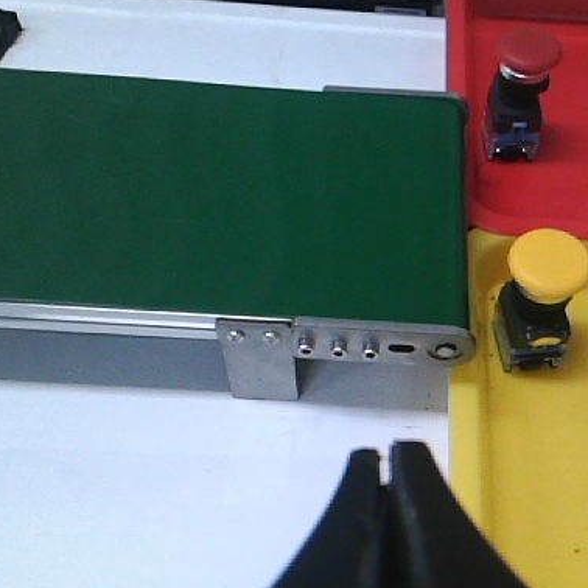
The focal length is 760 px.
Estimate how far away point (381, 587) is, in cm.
8.1
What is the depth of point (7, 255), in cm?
34.3
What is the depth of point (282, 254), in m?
0.35
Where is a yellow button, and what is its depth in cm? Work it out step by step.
Pixel: (549, 260)
Opposite edges: (516, 280), (584, 246)
Apparent size = sqrt((584 - 516)^2 + (280 - 246)^2) = 76 px
Actual size ≈ 3.6 cm
Distance from the camera = focal length * actual size / apparent size = 760 * 3.6 / 76 = 36.0 cm
